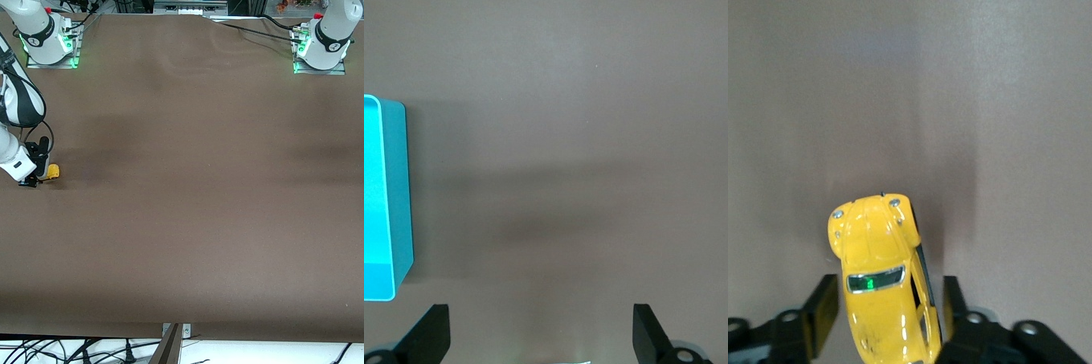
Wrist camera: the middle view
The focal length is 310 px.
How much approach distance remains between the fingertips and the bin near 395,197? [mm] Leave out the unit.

319

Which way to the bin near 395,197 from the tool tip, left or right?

left

